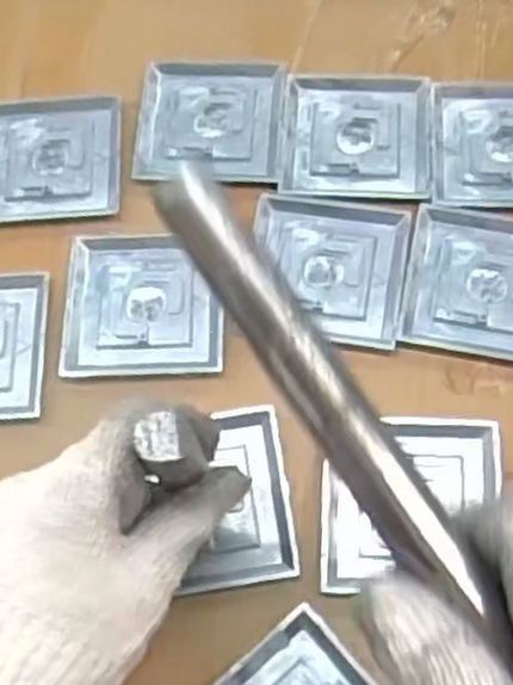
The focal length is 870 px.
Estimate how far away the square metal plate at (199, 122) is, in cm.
55.7
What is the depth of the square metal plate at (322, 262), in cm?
51.1
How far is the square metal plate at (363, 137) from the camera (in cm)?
54.7
